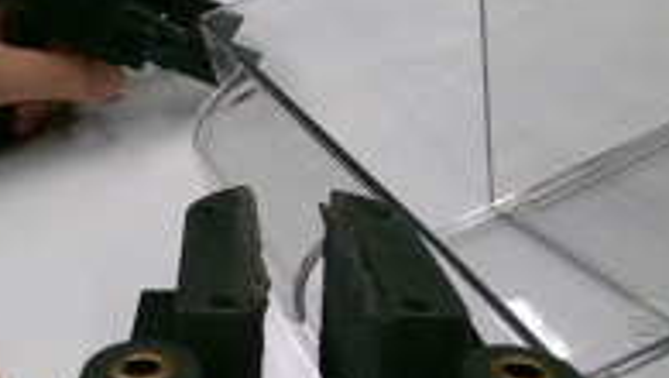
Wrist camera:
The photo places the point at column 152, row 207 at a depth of 315 mm.
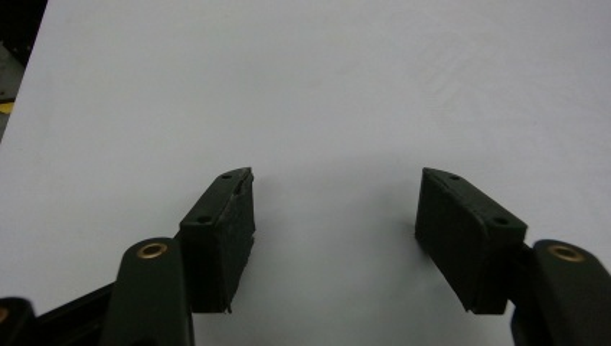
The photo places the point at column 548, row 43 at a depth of 156 mm.
